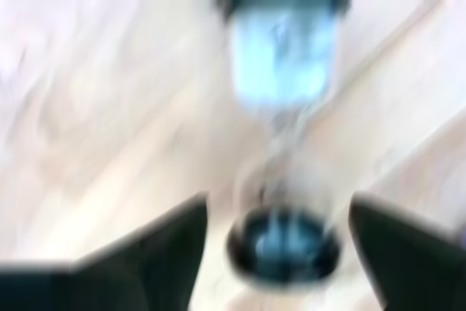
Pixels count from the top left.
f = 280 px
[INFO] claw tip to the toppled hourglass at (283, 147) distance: 1 in
